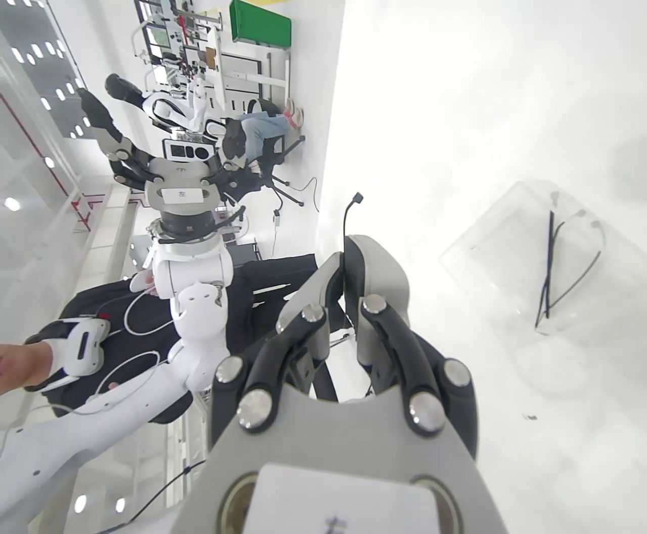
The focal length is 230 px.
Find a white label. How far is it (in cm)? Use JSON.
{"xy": [290, 501], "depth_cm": 4.3}
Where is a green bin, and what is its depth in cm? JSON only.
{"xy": [255, 25], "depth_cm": 183.5}
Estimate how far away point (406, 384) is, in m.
0.06
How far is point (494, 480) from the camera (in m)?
0.25
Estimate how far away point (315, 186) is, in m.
2.12
